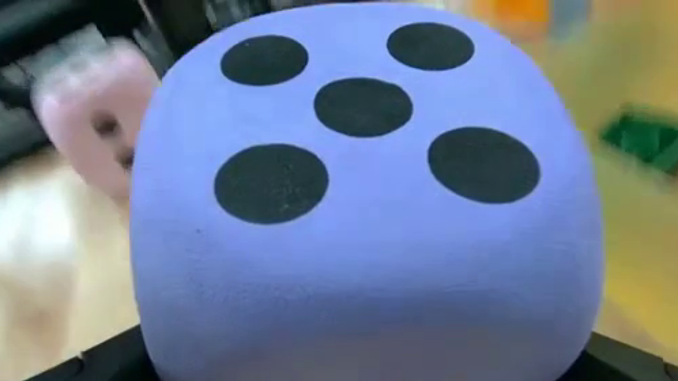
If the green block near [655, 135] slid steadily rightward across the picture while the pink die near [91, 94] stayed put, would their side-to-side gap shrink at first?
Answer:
No.
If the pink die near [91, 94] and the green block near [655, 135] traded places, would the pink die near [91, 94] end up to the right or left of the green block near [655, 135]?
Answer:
Right.
